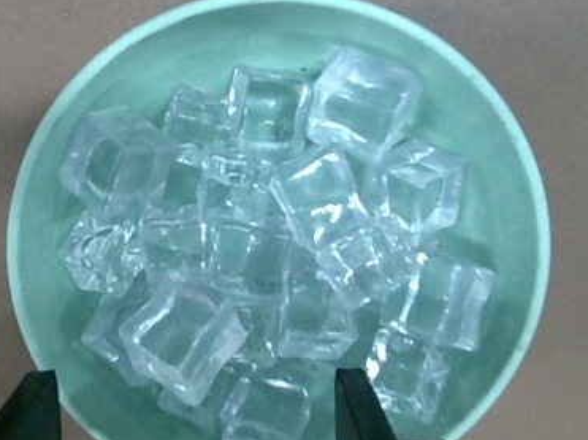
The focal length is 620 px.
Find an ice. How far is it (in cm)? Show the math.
Position in the image: (365, 95)
Opposite edges: (314, 85), (407, 124)
Size in the image = √((407 - 314)² + (124 - 85)²) = 101 px
Physical size ≈ 2.6 cm
Depth = focal length · physical size / size in the image = 620 · 2.6 / 101 = 16.0 cm
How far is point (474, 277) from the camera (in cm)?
16.5
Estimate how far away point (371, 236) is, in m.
0.17
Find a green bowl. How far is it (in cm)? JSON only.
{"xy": [290, 29], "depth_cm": 15.1}
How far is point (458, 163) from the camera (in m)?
0.16
